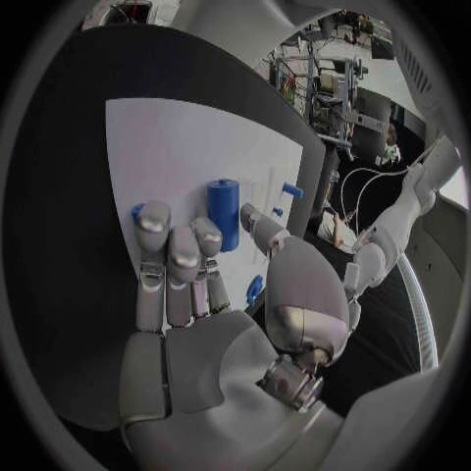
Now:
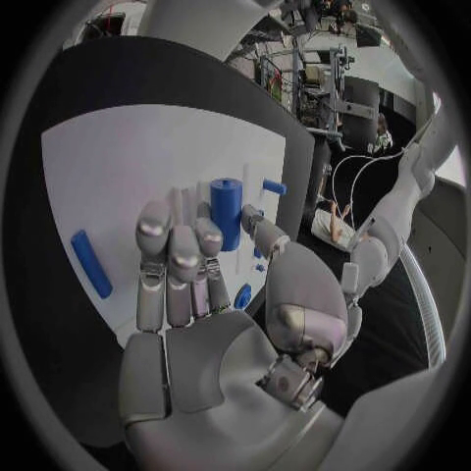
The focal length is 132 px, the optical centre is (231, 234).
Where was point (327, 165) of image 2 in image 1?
[335, 172]
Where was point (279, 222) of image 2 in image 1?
[289, 224]
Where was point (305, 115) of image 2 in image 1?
[317, 121]
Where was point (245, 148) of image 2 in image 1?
[272, 154]
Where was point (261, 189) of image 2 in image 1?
[281, 192]
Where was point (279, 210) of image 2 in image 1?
[291, 212]
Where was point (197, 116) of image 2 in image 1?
[240, 122]
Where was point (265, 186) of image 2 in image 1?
[284, 189]
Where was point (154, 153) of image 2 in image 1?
[206, 149]
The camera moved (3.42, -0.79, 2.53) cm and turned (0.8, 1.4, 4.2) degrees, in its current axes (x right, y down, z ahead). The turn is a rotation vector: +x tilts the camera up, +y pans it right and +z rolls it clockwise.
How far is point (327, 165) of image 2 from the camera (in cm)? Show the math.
Match in image 1: (335, 172)
Lens distortion: too large to triangulate
Depth by eye ≈ 118.9 cm
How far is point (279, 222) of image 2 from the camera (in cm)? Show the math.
Match in image 1: (289, 224)
Lens distortion: small
Corrected for the turn = (289, 224) rotated by (-0.8, -1.4, -4.2) degrees = (284, 222)
Parallax in x = 284 - 279 = 5 px, too small to triangulate
Depth by eye ≈ 37.7 cm
